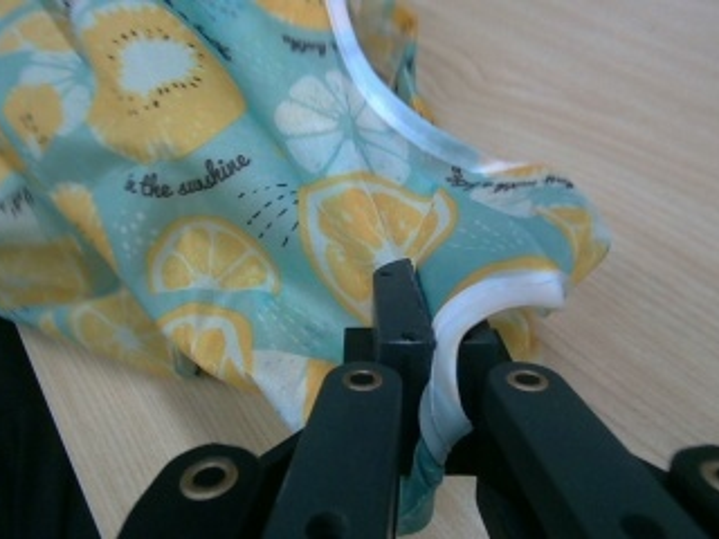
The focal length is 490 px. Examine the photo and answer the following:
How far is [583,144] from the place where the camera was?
0.221 m

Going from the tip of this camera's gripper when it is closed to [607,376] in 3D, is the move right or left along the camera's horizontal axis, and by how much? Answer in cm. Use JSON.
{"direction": "right", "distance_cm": 6.9}

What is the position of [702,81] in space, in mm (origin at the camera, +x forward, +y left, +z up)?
(236, -170, 93)

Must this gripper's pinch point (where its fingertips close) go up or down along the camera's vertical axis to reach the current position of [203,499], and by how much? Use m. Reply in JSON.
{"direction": "down", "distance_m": 0.018}

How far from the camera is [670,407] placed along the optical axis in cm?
14.7

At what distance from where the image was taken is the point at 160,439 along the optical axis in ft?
0.557

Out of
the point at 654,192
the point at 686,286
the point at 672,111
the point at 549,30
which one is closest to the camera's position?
the point at 686,286

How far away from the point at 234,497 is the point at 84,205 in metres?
0.130

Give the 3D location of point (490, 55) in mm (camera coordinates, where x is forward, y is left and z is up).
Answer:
(275, -75, 122)

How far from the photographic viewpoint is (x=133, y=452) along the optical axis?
0.552ft

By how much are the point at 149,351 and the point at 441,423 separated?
0.131 meters

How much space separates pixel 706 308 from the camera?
0.164 meters

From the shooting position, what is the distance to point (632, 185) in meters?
0.202

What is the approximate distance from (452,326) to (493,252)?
2.3cm

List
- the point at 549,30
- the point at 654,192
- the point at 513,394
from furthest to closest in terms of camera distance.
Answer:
the point at 549,30
the point at 654,192
the point at 513,394

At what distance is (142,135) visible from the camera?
5.94 inches

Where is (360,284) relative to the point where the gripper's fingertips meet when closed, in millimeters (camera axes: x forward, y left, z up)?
(13, 11, 3)

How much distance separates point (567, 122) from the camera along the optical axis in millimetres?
232

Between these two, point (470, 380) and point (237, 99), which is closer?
point (470, 380)

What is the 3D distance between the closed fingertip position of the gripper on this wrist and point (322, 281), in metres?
0.027

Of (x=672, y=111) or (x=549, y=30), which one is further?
(x=549, y=30)

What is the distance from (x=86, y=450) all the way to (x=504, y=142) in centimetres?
21.3

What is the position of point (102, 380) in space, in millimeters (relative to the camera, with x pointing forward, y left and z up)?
(187, 98, -42)

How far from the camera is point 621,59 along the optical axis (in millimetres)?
256

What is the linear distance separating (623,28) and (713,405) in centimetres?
22.6

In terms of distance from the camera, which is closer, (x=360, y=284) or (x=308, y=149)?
(x=360, y=284)

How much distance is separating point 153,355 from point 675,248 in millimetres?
197
